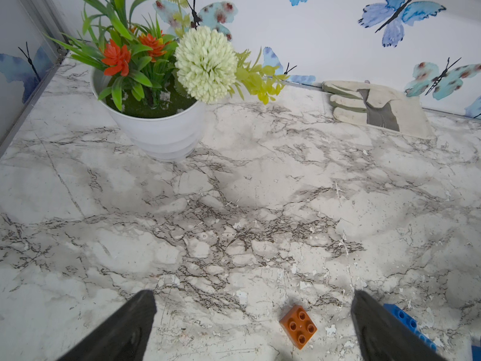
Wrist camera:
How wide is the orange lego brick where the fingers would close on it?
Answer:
Roughly 1.3 inches.
